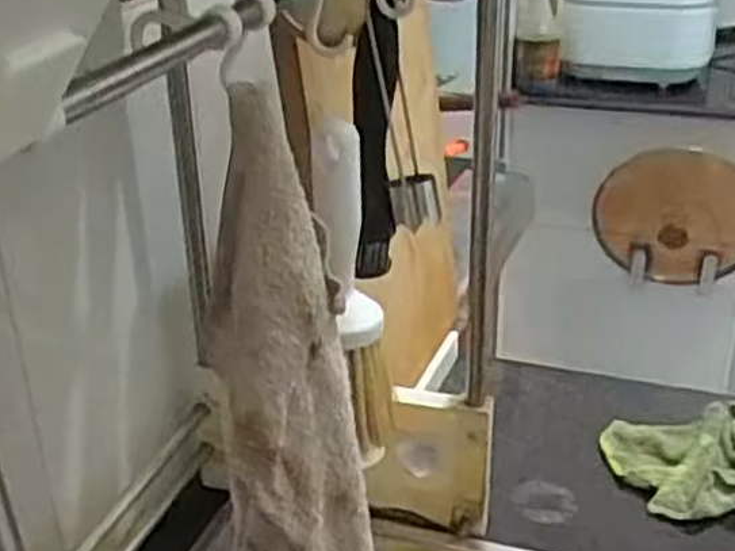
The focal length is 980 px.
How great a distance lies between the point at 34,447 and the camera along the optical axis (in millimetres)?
656

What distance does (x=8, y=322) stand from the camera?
2.092 feet

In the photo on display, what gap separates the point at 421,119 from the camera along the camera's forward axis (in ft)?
3.528

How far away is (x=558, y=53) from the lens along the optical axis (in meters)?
1.974

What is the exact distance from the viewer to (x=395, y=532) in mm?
773

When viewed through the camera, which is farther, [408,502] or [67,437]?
[408,502]

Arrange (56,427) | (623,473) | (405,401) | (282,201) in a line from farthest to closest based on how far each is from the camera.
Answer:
(623,473) → (405,401) → (56,427) → (282,201)

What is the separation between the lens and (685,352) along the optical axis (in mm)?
2113

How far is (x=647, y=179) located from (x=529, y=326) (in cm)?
38.7

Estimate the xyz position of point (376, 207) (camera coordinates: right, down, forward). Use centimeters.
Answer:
(0.6, -4.5, 65.8)

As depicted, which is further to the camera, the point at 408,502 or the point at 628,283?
the point at 628,283

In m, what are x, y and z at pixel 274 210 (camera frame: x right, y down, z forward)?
(-0.045, -0.031, 0.472)

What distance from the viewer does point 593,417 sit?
3.197ft

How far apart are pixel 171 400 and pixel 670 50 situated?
150.1 centimetres

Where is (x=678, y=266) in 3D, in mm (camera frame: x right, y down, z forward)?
(659, -19, 2085)

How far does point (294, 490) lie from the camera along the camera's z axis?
0.522 metres

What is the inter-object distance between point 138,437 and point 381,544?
0.686 ft

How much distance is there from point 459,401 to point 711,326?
150.9cm

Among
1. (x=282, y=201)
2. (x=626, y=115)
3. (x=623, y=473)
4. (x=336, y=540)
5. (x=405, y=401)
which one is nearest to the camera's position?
(x=282, y=201)

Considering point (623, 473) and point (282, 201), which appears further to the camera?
point (623, 473)

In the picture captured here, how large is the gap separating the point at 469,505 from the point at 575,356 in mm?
1384

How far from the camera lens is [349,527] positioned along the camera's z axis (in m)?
0.565

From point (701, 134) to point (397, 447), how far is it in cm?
138.3
